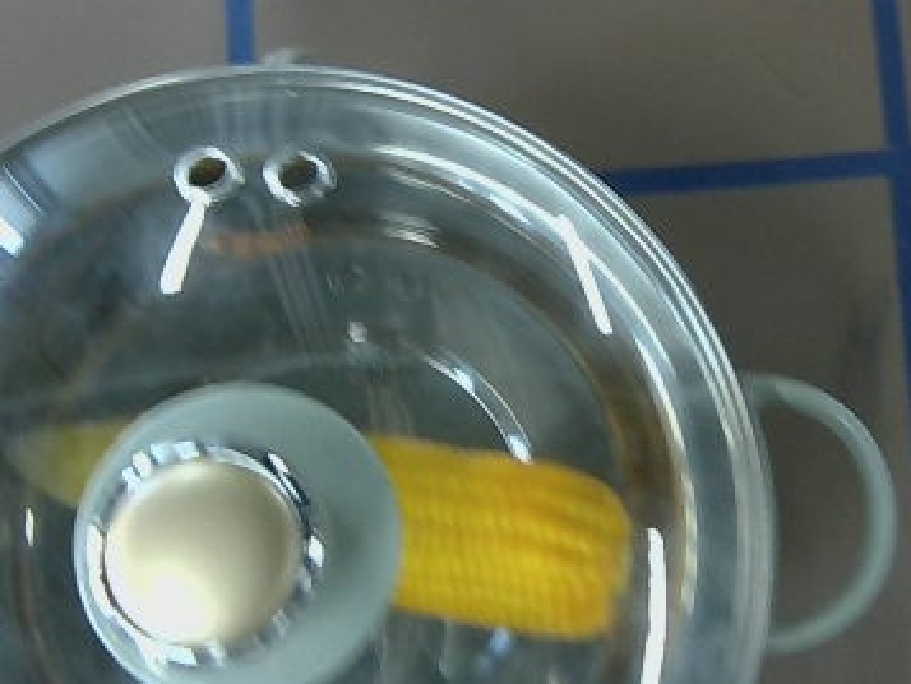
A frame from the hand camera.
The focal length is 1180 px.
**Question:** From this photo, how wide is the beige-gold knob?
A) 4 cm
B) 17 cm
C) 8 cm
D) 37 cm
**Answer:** A

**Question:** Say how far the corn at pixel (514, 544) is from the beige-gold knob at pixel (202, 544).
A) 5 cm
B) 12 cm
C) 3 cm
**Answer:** B

